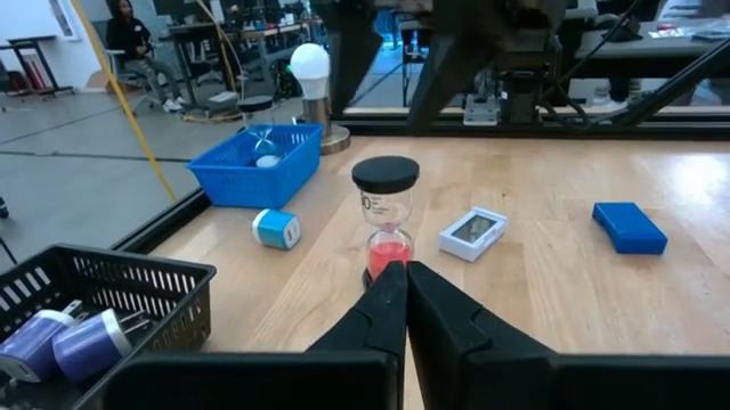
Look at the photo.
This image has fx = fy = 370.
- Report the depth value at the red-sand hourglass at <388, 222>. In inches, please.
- ~10.1 inches
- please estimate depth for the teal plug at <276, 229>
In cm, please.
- ~33.3 centimetres
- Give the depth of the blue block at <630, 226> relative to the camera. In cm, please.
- ~30.5 centimetres
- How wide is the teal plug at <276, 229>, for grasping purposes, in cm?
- ~4.5 centimetres
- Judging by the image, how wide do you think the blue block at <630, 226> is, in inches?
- ~2.5 inches
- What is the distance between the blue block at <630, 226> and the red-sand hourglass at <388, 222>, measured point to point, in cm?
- ~21.0 centimetres
